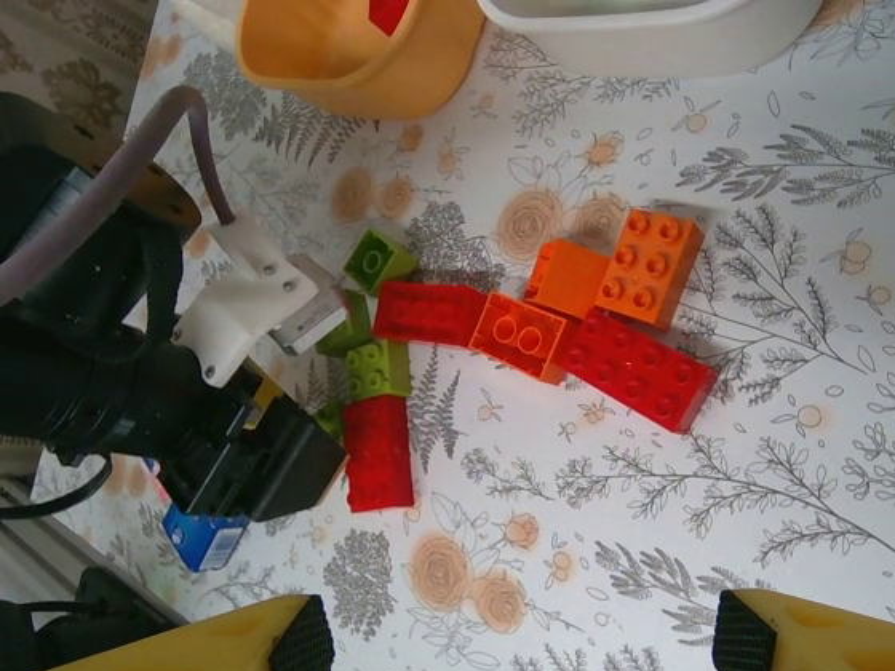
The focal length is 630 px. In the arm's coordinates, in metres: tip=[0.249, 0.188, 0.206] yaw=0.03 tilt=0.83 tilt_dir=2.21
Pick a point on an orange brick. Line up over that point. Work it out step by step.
Orange brick: pixel (659, 243)
Spot straight below the gripper: (770, 550)
Offset right in the picture ≈ -0.030 m
Offset up in the picture ≈ 0.133 m
Picture right, in the arm's axes = (cos(yaw), sin(yaw)) = (cos(0.03), sin(0.03)) = (1.000, 0.030)
Picture up, in the arm's axes = (-sin(yaw), cos(yaw)) = (-0.030, 1.000)
Move = offset right × picture right + offset up × picture up = -0.030 × (1.000, 0.030) + 0.133 × (-0.030, 1.000) = (-0.034, 0.132) m
New position = tip + move = (0.249, 0.188) + (-0.034, 0.132) = (0.215, 0.320) m
Distance to move = √((-0.034)² + 0.132²) = 0.136 m
Lined up before the move (within 0.02 m)? 0.136 ≥ 0.02, so no
